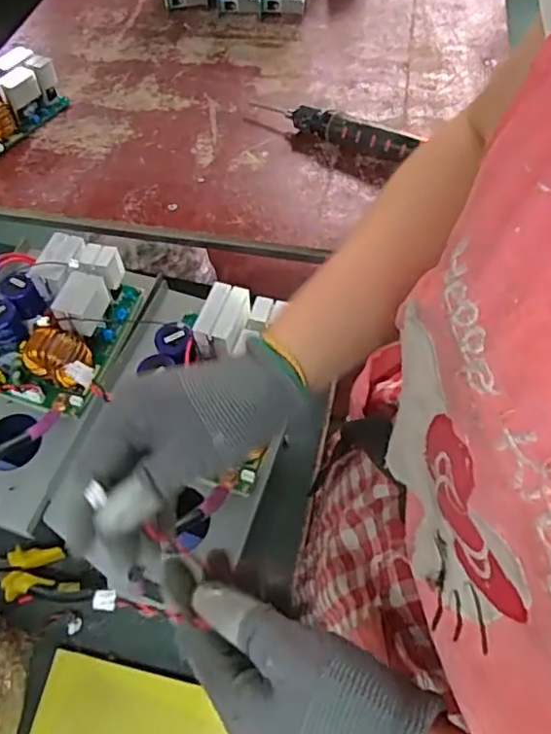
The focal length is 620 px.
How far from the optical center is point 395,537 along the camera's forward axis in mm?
396

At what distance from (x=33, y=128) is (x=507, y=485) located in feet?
2.615

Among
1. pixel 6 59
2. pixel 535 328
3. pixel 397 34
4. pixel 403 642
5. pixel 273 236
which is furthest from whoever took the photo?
pixel 397 34

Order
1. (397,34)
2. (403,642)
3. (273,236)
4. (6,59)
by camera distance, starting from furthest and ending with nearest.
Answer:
(397,34)
(6,59)
(273,236)
(403,642)

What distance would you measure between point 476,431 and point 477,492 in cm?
2.4

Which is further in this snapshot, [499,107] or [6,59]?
[6,59]

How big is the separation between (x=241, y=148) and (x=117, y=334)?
33.0cm

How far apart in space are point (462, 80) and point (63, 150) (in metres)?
0.564

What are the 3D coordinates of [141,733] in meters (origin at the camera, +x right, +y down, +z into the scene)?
(-0.107, 0.277, 0.524)

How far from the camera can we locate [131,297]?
2.030ft

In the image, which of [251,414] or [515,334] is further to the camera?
[251,414]

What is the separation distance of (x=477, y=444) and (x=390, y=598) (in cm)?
18.3

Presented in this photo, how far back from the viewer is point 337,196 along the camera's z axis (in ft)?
2.369

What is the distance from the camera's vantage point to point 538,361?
0.206 meters

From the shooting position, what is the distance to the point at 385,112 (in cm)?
81.0

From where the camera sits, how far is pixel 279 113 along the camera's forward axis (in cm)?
80.5

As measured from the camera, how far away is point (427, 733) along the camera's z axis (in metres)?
0.293

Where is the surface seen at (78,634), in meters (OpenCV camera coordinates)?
(-0.168, 0.220, 0.551)

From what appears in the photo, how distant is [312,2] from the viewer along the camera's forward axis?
0.979 meters

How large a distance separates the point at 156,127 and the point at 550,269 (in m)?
0.709

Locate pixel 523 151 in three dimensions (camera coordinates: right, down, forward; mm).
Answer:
(90, -80, 226)

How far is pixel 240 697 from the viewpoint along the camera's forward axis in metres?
0.321

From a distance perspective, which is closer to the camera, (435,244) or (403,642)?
(435,244)
